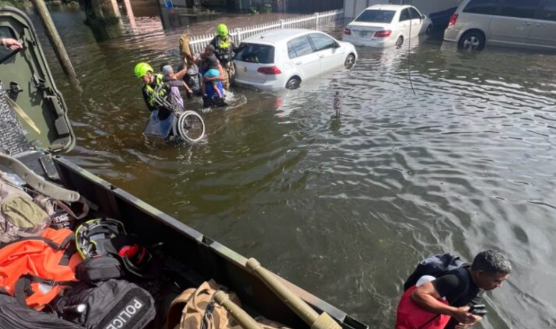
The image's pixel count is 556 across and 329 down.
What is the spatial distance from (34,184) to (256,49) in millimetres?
7152

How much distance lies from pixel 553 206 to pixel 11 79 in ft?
25.8

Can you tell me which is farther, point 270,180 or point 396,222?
point 270,180

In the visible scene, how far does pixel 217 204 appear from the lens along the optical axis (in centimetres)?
523

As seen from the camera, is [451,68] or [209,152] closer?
[209,152]

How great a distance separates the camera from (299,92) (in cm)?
964

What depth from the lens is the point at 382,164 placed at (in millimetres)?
6102

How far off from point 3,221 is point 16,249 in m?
0.44

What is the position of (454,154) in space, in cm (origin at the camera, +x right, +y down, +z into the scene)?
(339, -19, 632)

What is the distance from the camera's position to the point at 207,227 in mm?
4762

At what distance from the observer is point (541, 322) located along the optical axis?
135 inches

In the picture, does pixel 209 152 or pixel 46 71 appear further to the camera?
pixel 209 152

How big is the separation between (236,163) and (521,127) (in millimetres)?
6298

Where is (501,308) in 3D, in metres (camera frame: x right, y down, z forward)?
(2.40, 1.55, 3.54)

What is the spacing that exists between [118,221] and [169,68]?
500 centimetres

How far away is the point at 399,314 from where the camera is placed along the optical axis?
2.68 m

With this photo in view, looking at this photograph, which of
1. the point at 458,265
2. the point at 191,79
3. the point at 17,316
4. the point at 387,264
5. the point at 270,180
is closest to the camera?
the point at 17,316

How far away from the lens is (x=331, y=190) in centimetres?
546

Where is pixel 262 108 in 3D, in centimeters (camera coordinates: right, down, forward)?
(-41, -148, 880)

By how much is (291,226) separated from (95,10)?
27086 millimetres

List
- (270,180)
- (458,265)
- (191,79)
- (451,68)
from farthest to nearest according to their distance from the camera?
1. (451,68)
2. (191,79)
3. (270,180)
4. (458,265)

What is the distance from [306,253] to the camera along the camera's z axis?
4.30 meters

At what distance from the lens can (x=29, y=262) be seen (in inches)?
109
